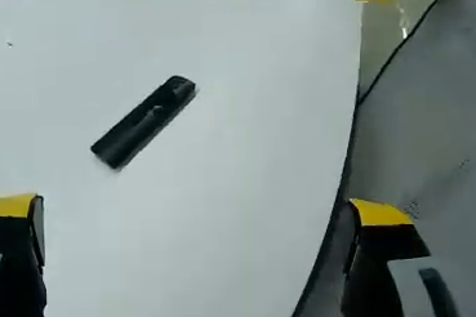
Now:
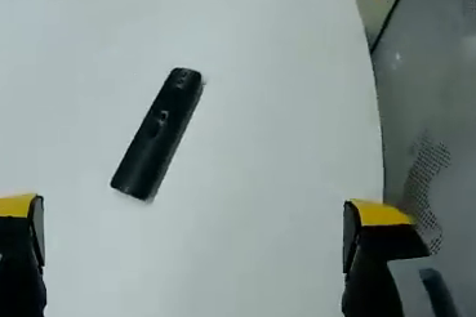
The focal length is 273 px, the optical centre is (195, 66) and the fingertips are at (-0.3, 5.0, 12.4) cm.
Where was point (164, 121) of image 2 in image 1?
[153, 114]
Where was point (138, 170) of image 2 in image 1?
[117, 146]
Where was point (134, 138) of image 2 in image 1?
[122, 120]
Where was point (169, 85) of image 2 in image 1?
[165, 88]
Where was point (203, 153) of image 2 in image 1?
[175, 147]
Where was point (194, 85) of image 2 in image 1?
[186, 92]
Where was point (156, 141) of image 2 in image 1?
[138, 128]
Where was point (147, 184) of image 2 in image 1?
[121, 157]
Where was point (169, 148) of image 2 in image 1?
[148, 134]
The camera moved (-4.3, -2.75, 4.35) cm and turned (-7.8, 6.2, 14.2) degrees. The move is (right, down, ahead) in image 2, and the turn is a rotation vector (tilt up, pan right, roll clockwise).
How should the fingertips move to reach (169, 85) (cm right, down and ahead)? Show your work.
Match in image 1: (165, 88)
Lens distortion: small
With the camera's turn undone = (165, 88) rotated by (7.8, -6.2, -14.2) degrees = (137, 62)
Disparity in x = 137 - 169 = -32 px
Pixels from centre = 137 - 195 = -58 px
Depth = (focal length * move right - pixels from centre * move ahead) / disparity = (273 * (-4.3) - (-58) * 4.35) / (-32) = (-1173.9 - (-252.3)) / (-32) = -921.6 / (-32) = 28.8 cm
Right of the camera = (x - centre x) * depth / focal length = (169 - 195) * 28.8 / 273 = -2.7 cm
Down from the camera = (y - centre y) * depth / focal length = (85 - 66) * 28.8 / 273 = 2.0 cm
From the fingertips = (right, down, depth) - fingertips = (-2.7, 2.0, 28.8) - (-0.3, 5.0, 12.4) = (-2.4, -3.0, 16.4) cm
Would closing now pinch that exact spot? no
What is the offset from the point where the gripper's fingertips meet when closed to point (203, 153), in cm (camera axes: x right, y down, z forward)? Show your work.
Match in image 1: (175, 147)
Lens distortion: small
With the camera's turn undone = (175, 147) rotated by (7.8, -6.2, -14.2) degrees = (162, 115)
Disparity in x = 162 - 203 = -41 px
Pixels from centre = 162 - 195 = -33 px
Depth = (focal length * move right - pixels from centre * move ahead) / disparity = (273 * (-4.3) - (-33) * 4.35) / (-41) = (-1173.9 - (-143.55)) / (-41) = -1030.35 / (-41) = 25.1 cm
Right of the camera ~ 0.7 cm
Down from the camera ~ 8.3 cm
From the fingertips = (right, down, depth) - fingertips = (0.7, 8.3, 25.1) - (-0.3, 5.0, 12.4) = (1.0, 3.3, 12.7) cm
Would closing now pinch that exact spot? no
